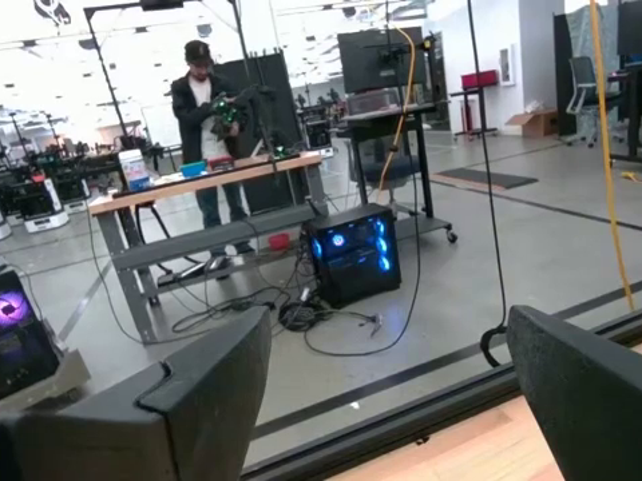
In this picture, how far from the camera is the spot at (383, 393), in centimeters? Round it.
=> 147 cm
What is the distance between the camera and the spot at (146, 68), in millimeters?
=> 3711 mm
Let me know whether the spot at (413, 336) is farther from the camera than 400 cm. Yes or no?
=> no
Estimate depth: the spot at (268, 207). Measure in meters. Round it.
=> 2.42 m
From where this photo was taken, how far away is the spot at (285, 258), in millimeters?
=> 2756 mm
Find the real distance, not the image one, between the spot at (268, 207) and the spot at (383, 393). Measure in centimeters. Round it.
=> 129 cm
